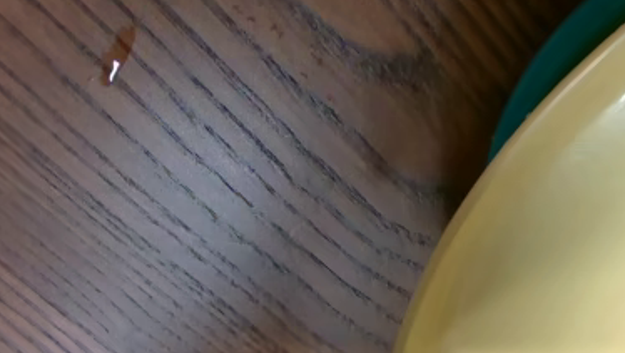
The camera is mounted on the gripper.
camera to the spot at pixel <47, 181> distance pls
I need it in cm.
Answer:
13.2
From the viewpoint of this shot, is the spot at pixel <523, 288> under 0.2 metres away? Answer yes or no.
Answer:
yes
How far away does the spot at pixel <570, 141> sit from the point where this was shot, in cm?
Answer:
9.1
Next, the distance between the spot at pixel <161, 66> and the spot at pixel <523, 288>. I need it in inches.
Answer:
3.4
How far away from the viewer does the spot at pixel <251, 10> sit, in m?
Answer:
0.106
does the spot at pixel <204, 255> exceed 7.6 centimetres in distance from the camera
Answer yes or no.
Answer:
yes
